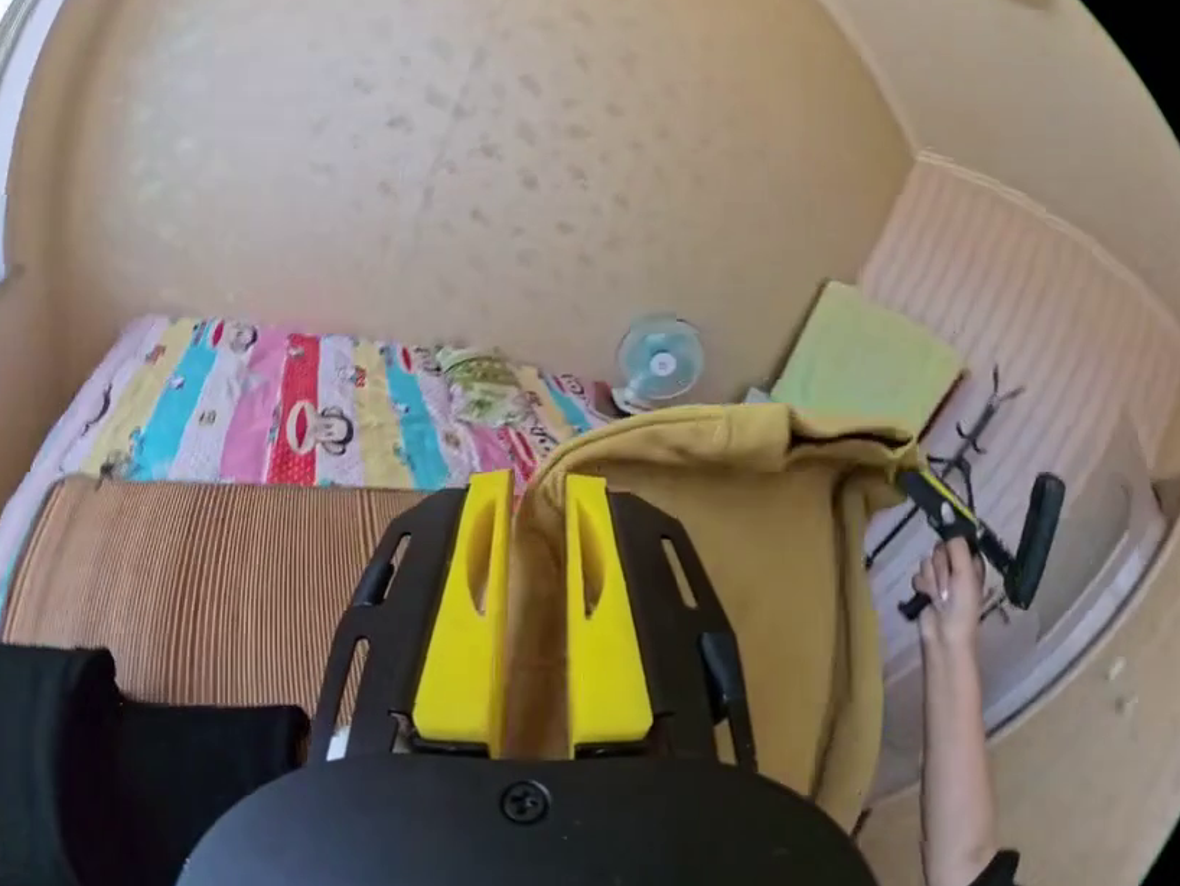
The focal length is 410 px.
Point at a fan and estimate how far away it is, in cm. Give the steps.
Position in the image: (661, 358)
Edge pixels: (619, 364), (703, 364)
Apparent size = 703 - 619 = 84 px
Real size ≈ 38.1 cm
Distance = focal length · real size / apparent size = 410 · 38.1 / 84 = 186.0 cm
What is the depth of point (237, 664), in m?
0.50
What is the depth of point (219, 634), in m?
0.52
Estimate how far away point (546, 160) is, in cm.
127.0
